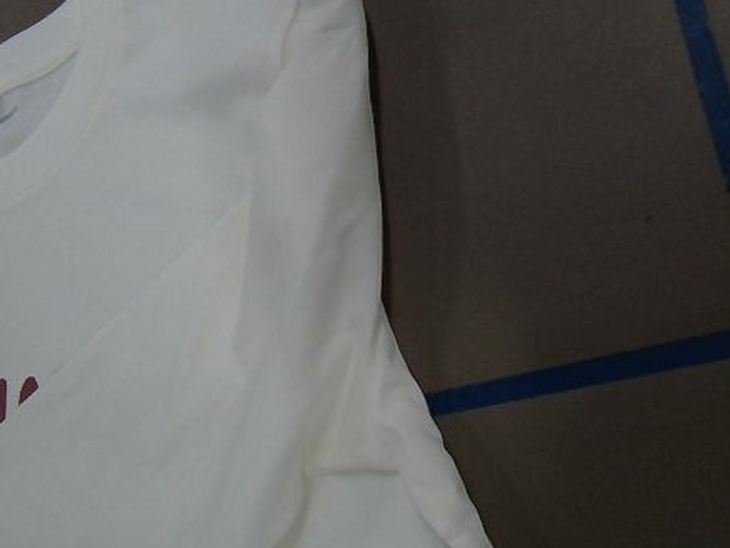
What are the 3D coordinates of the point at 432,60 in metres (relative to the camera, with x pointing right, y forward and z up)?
(0.029, 0.334, 0.093)

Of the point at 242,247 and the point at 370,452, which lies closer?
the point at 370,452

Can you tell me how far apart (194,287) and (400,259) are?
0.09 metres

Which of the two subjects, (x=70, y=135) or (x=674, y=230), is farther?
(x=70, y=135)

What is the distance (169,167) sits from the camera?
0.36 m

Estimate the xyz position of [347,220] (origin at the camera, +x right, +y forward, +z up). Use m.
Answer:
(-0.007, 0.326, 0.023)

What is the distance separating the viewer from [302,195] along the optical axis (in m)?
0.33

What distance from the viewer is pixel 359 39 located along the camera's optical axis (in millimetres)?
338

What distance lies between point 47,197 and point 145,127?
6.6cm

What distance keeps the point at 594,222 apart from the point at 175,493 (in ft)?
0.69

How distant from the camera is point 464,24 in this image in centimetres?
33.2

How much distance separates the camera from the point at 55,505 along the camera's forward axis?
0.36m

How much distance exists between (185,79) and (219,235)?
0.08 meters

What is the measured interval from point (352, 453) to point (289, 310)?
64 mm

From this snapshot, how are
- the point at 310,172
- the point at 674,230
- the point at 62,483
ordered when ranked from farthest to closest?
the point at 62,483 → the point at 310,172 → the point at 674,230

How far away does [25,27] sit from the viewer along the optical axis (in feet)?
1.33

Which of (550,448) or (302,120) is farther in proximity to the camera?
(302,120)

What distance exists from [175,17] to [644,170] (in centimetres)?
22.2

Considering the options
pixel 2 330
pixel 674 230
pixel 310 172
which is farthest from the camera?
pixel 2 330

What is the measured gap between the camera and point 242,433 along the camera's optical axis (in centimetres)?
32.3

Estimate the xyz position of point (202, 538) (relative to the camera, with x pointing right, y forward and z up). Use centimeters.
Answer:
(-6.8, 32.5, -11.1)

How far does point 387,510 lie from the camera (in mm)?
308

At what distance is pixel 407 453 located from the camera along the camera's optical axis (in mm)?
308
